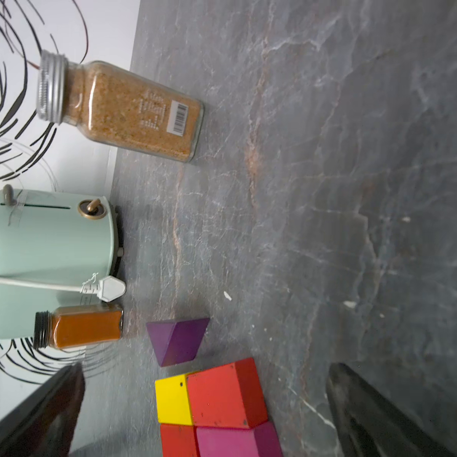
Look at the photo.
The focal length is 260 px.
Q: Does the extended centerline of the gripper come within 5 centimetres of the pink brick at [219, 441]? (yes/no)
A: No
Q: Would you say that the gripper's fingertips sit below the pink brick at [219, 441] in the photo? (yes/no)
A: No
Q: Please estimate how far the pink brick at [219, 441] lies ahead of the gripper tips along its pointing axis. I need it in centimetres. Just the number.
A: 1.8
